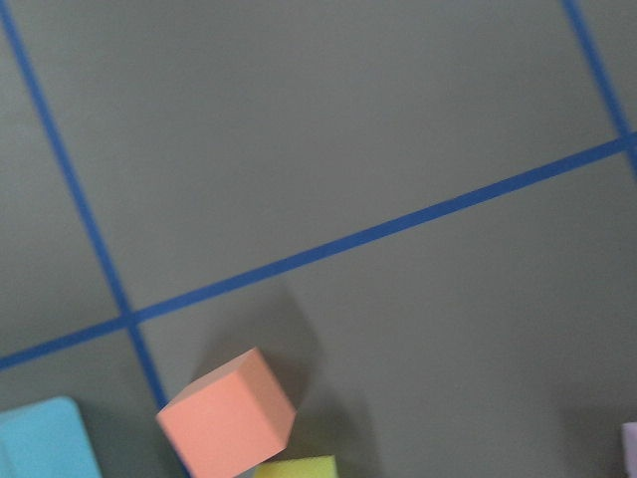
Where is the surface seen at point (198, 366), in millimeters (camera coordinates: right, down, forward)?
(-94, 98, 361)

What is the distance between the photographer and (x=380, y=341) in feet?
1.153

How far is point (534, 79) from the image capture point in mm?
341

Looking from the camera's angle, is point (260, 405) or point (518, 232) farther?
point (518, 232)

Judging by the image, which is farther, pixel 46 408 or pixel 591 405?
pixel 46 408

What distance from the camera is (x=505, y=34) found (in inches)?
13.46

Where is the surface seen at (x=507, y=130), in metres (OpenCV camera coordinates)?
(0.140, -0.082, 0.342)

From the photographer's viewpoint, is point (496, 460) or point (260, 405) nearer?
point (260, 405)

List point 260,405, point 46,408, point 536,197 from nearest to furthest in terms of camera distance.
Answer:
point 260,405, point 536,197, point 46,408

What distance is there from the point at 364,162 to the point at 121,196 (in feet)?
0.626

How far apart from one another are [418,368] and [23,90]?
37.8 cm

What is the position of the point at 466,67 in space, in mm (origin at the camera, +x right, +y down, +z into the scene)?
(110, -129, 344)

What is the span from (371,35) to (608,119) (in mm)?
185

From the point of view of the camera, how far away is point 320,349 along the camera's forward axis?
1.164 ft

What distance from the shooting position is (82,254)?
0.365 meters

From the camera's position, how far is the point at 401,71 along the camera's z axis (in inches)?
13.66

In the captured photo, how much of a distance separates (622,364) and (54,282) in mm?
441

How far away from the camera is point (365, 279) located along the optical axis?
1.152 ft

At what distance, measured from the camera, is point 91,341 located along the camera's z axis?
36.6 centimetres

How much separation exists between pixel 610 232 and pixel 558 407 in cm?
13.6

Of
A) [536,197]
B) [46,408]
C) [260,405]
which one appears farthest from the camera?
[46,408]

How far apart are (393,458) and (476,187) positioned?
0.215 meters

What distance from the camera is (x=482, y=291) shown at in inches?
13.69
